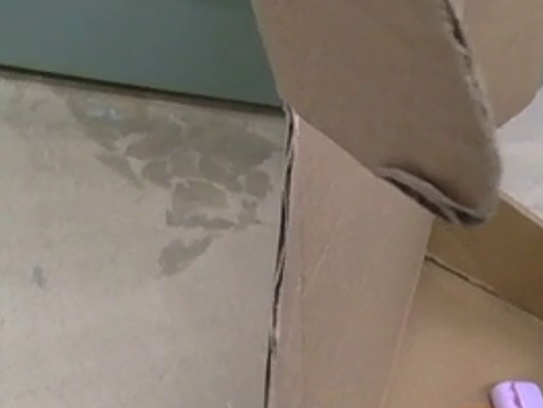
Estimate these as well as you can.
**How much distance separates the camera from point (25, 281)? Use millimeters. Just the number.**
356

**For point (419, 23) and point (421, 349), whose distance to the camera is larger?**
point (421, 349)

**Estimate the true distance between point (259, 115) and point (111, 378). Use millimeters. Just the number.**
191

**At what distance from the camera does point (259, 115) appear? Use millimeters. Just the number.**
484

**How far apart, point to point, are point (25, 281) and point (232, 400)? Use millimeters. Just the number.**
94

**Say which is more distant from the camera: point (179, 175) or point (232, 400).**
point (179, 175)

**At what distance from the camera does point (111, 378) appear? Use millimeters. Just the number.**
341

**How far is it from point (421, 349) over to point (419, 23)? Use millimeters. Just the number.**
343

